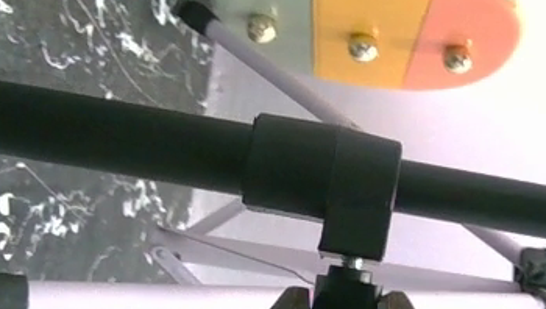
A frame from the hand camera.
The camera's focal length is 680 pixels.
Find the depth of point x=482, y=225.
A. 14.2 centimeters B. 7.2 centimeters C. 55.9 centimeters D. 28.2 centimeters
A
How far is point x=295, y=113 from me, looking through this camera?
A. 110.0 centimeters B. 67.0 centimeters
B
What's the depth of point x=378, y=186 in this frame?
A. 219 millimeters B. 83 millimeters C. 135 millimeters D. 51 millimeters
C
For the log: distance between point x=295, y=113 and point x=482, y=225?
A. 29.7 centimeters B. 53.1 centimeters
B
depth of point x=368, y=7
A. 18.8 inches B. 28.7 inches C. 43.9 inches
A
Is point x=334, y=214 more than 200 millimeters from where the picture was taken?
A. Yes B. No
B
